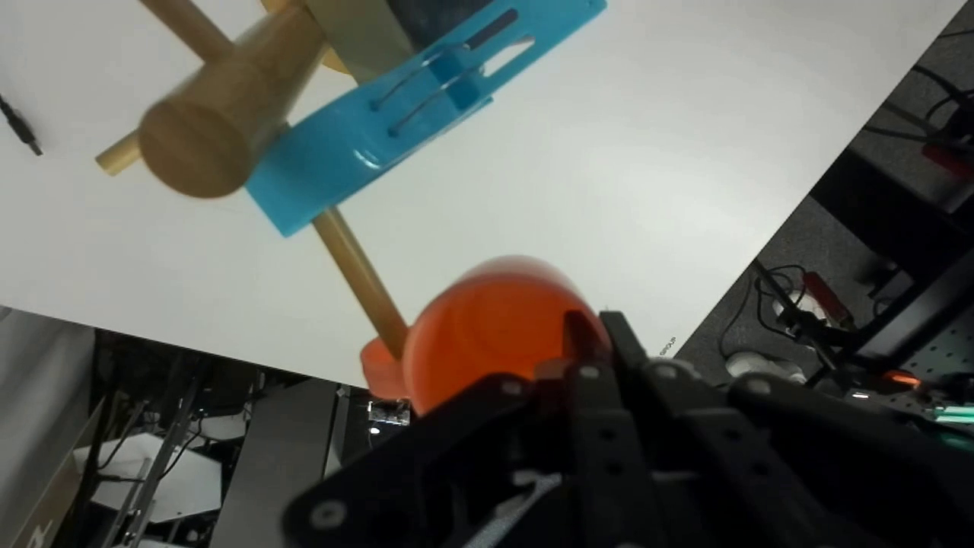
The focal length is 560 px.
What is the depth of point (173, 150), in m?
0.12
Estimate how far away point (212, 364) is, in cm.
104.1
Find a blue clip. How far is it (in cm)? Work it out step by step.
Location: (377, 124)
Edges: (405, 63), (448, 129)
Size in the image = sqrt((448 - 405)^2 + (129 - 63)^2) = 79 px
Actual size ≈ 2.5 cm
Depth = focal length * actual size / size in the image = 560 * 2.5 / 79 = 17.7 cm
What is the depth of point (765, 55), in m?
0.46
